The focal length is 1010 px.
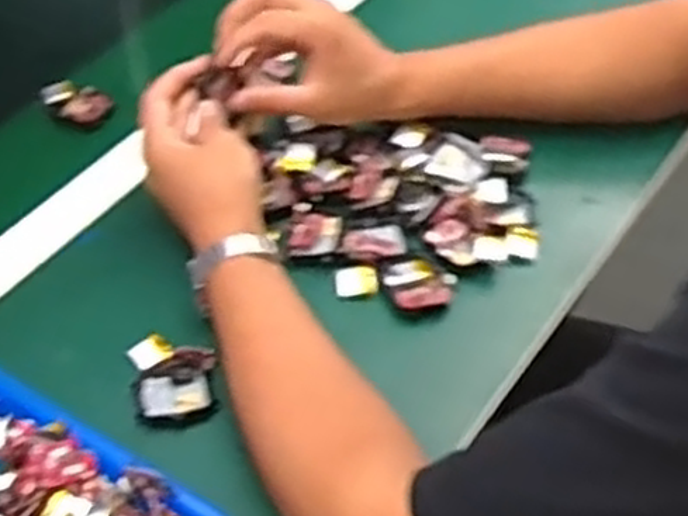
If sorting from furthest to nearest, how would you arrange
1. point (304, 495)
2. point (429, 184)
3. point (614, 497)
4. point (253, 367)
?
point (429, 184)
point (253, 367)
point (304, 495)
point (614, 497)

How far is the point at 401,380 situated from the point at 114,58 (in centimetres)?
48.1

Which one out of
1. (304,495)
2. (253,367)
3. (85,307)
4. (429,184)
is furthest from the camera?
(429,184)

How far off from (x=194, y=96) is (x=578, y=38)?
26.6 cm

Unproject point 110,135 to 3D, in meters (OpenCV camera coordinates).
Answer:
(-0.179, -0.094, 0.765)

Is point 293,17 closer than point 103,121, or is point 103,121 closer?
point 293,17

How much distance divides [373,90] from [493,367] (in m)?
0.21

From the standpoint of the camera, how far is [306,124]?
29.91 inches

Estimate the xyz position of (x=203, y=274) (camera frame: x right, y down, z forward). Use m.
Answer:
(-0.085, 0.010, 0.611)

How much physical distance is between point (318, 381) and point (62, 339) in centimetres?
18.9

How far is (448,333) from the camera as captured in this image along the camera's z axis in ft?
2.10

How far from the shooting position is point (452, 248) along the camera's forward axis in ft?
2.22

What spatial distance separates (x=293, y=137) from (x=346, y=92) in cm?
6.8

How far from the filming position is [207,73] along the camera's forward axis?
693 millimetres

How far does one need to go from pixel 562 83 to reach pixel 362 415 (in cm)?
32.7

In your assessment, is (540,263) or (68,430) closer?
(68,430)

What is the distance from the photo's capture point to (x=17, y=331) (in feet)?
2.06

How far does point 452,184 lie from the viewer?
0.72 meters

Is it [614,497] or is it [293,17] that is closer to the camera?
[614,497]

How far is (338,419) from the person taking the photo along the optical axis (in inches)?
20.29

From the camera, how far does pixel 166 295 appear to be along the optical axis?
2.142 feet

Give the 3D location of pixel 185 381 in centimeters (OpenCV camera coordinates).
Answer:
(-9.5, 7.4, 60.3)

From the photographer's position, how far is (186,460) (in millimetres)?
578
